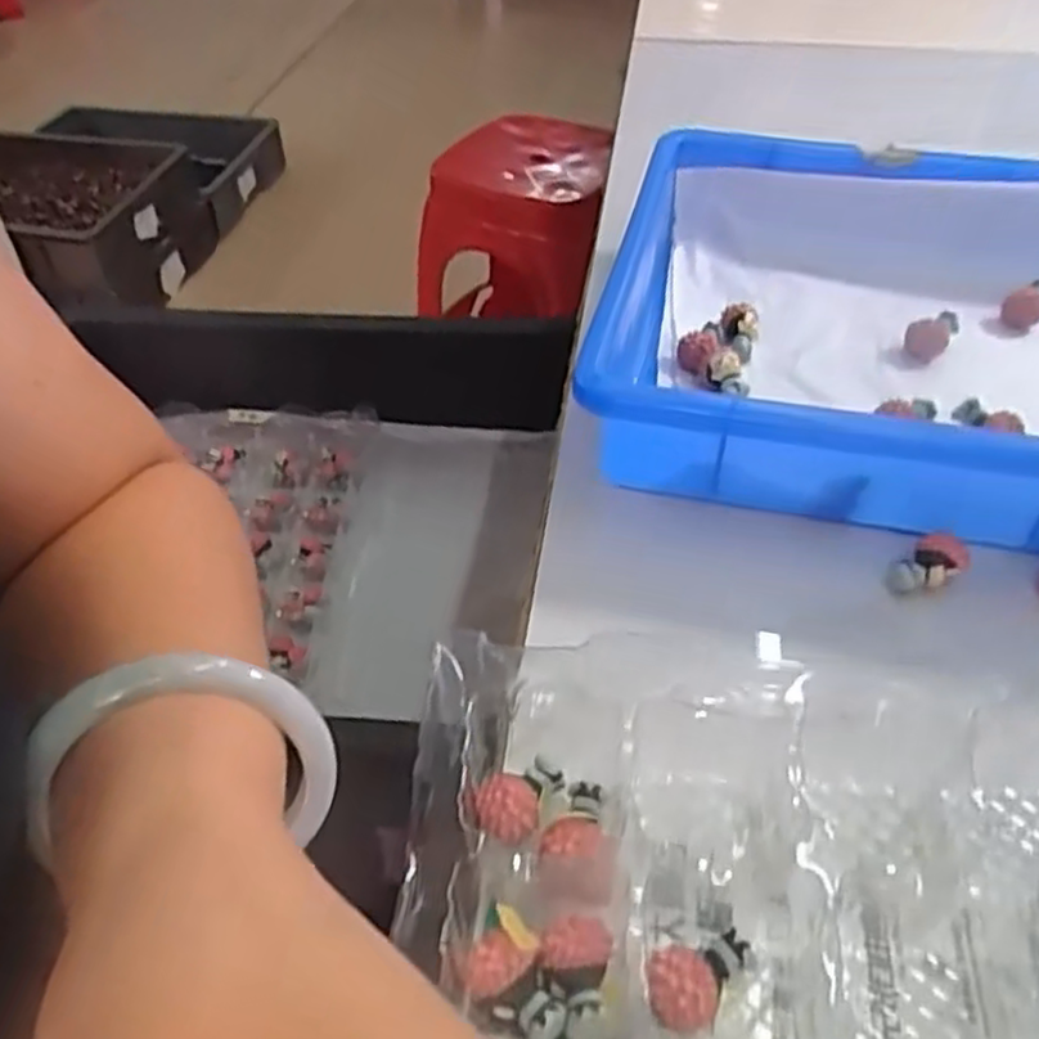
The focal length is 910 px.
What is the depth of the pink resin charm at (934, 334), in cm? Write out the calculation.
Edges: (905, 332), (957, 332)
Physical size ≈ 2.6 cm
Apparent size = 957 - 905 = 52 px
Distance from the camera = focal length · physical size / apparent size = 910 · 2.6 / 52 = 45.5 cm
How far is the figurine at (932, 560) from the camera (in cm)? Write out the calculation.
Edges: (896, 594), (958, 539)
Physical size ≈ 3.2 cm
Apparent size = √((958 - 896)² + (594 - 539)²) = 83 px
Distance from the camera = focal length · physical size / apparent size = 910 · 3.2 / 83 = 35.1 cm
